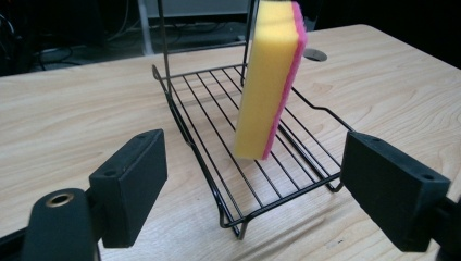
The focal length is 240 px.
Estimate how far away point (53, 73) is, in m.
0.32
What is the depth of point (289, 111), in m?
0.32
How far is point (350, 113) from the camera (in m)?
0.32
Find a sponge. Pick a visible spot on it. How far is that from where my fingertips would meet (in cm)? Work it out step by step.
Where the fingertips would meet: pixel (250, 146), depth ~ 11.4 cm
Sponge: pixel (281, 37), depth ~ 13.3 cm
Ahead = object depth - fingertip depth = 13.3 - 11.4 = 1.9 cm
Right of the fingertips ~ 1.9 cm
Down from the fingertips ~ -6.0 cm
Distance = sqrt(ahead**2 + right**2 + down**2) = sqrt(1.9**2 + 1.9**2 + (-6.0)**2) = 6.6 cm
